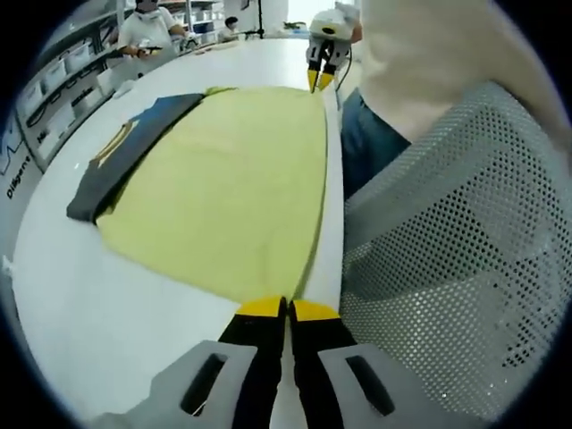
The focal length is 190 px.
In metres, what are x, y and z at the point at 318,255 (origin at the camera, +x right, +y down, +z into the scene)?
(0.023, 0.032, 0.145)

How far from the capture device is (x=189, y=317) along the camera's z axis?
111mm

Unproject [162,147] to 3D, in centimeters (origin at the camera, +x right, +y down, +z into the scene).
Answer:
(-18.2, -9.6, 21.4)

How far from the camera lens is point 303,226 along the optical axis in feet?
0.51

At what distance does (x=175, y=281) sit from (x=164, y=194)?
0.10m

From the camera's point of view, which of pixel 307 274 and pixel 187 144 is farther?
pixel 187 144

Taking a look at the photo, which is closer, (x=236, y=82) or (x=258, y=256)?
(x=258, y=256)

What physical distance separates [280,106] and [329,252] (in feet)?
0.79

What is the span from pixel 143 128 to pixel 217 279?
32.3cm

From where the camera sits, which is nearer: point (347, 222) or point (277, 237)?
point (277, 237)

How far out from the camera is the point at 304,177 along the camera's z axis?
0.19 metres

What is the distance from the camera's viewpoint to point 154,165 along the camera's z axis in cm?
19.3

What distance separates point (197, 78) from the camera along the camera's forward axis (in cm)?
41.2

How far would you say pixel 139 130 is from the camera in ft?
0.80

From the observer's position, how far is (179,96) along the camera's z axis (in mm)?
309

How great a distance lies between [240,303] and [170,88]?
595 mm

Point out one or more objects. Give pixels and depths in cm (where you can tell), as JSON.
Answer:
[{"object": "pale yellow cloth garment", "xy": [229, 192], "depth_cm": 17.2}, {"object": "white table", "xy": [98, 313]}]

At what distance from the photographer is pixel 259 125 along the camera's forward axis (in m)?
0.24
